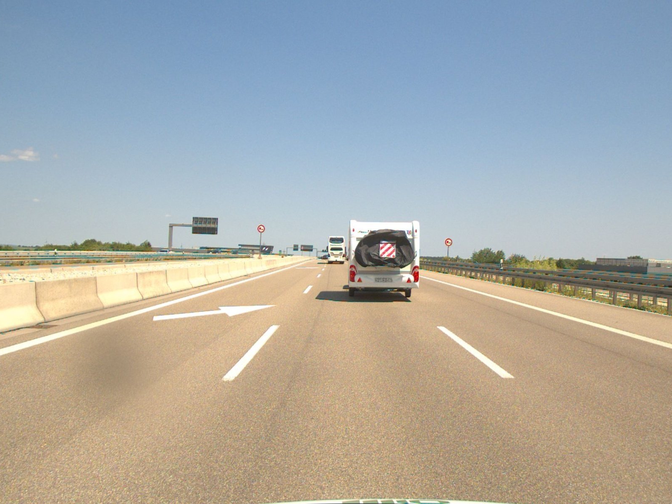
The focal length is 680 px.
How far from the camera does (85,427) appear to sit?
230 inches

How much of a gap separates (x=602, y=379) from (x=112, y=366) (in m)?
6.38

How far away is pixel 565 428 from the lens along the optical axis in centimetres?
587

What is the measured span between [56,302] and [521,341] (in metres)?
9.95

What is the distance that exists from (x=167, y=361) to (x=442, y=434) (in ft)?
16.0

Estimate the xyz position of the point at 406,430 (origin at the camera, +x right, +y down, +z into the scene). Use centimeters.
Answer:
(61, 147, 584)

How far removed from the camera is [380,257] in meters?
20.1

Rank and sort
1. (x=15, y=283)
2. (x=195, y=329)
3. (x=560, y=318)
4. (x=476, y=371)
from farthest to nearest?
(x=560, y=318) > (x=15, y=283) > (x=195, y=329) > (x=476, y=371)

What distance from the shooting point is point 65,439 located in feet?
18.4

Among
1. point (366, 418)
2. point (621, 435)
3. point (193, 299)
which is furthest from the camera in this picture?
point (193, 299)

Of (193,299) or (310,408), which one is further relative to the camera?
(193,299)

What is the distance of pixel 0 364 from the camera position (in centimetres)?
906

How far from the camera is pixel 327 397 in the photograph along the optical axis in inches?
286

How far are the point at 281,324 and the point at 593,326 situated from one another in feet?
22.6

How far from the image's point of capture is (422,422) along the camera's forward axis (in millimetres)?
6220

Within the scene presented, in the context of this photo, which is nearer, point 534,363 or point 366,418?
point 366,418

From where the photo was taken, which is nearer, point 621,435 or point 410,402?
point 621,435

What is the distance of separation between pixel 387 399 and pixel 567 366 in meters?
3.49

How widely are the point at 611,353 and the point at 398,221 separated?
1085 cm

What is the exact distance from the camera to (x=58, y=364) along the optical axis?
360 inches

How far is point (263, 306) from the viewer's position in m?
19.3

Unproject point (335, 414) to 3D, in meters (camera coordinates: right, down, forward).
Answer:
(0.00, 1.48, 6.48)

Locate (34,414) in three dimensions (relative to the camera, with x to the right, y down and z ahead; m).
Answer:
(-2.80, 1.44, 6.42)
